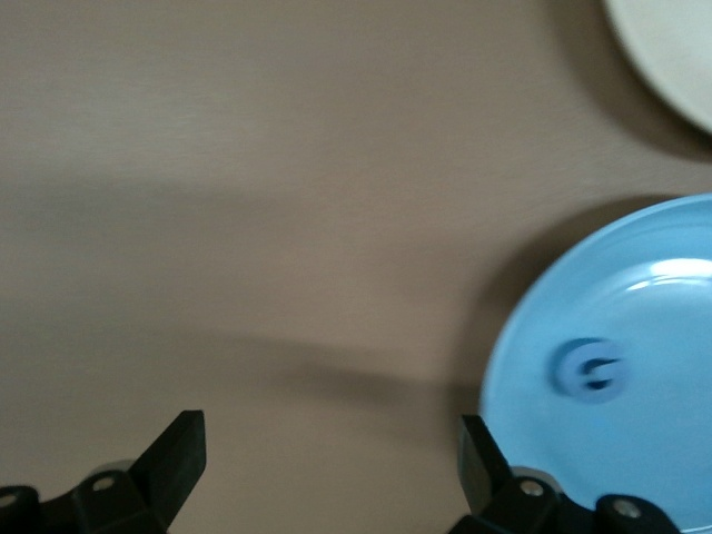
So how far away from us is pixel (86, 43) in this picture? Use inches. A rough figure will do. It's 8in away.
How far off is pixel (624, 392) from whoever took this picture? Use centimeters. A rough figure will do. The camera is 21cm from pixel (624, 392).
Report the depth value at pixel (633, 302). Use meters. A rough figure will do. Its depth is about 0.20m.
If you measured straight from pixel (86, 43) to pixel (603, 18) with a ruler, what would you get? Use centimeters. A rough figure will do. My estimate is 24cm.
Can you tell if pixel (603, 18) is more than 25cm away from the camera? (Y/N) N.
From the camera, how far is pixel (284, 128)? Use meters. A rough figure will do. About 0.20m.
